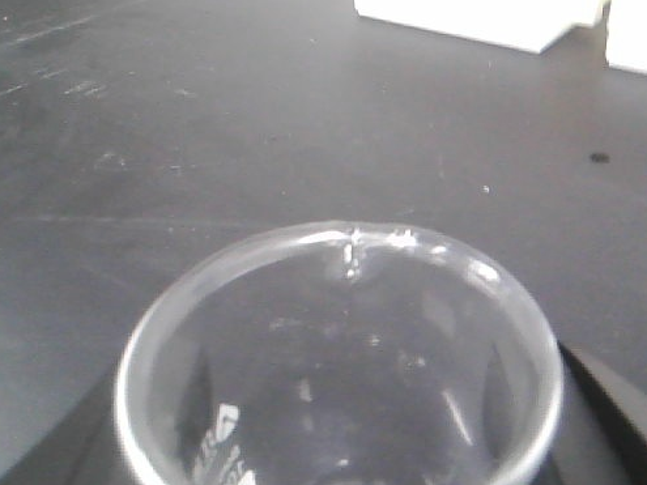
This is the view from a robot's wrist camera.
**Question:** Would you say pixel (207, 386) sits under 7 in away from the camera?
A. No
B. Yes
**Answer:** B

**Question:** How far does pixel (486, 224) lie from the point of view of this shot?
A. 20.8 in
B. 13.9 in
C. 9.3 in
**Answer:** C

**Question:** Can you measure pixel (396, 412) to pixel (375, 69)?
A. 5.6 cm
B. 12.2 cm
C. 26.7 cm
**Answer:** C

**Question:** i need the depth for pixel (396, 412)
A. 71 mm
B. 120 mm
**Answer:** B

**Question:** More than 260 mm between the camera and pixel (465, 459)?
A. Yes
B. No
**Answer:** B

